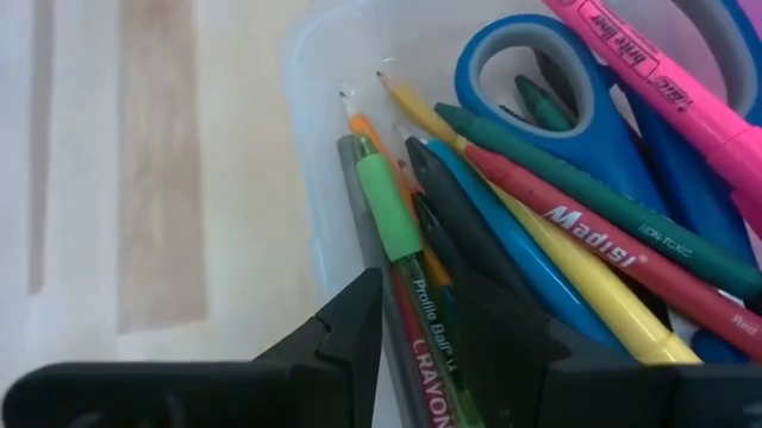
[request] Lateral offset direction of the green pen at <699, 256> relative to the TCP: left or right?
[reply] right
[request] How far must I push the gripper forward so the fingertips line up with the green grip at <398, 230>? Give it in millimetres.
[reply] 12
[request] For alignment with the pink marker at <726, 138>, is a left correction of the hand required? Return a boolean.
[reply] false
